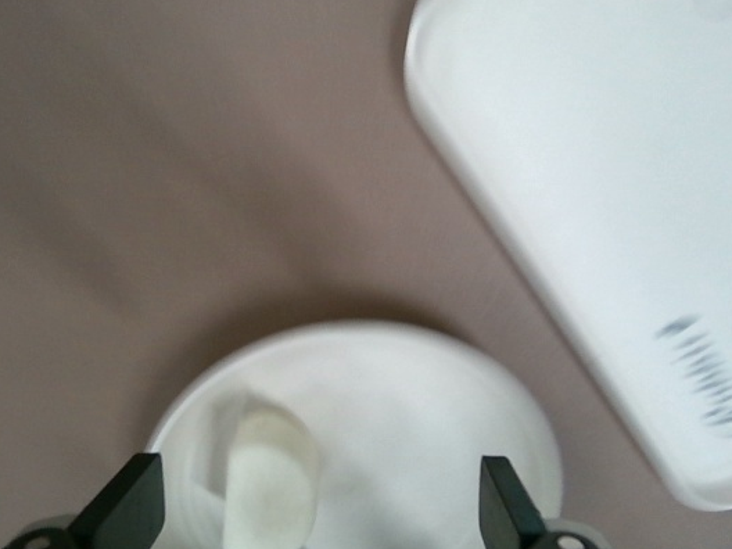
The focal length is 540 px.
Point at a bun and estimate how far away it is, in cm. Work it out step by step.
Pixel: (271, 483)
Edge pixels: (226, 483), (316, 488)
Size in the image = sqrt((316 - 226)^2 + (488 - 483)^2) = 90 px
True size ≈ 4.1 cm
Distance = focal length * true size / size in the image = 540 * 4.1 / 90 = 24.6 cm
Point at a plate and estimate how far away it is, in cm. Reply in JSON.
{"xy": [408, 417], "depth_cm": 26.1}
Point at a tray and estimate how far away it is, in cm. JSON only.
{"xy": [614, 154], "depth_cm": 22.6}
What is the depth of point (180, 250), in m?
0.230
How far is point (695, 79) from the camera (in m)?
0.219
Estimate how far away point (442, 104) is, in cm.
21.4
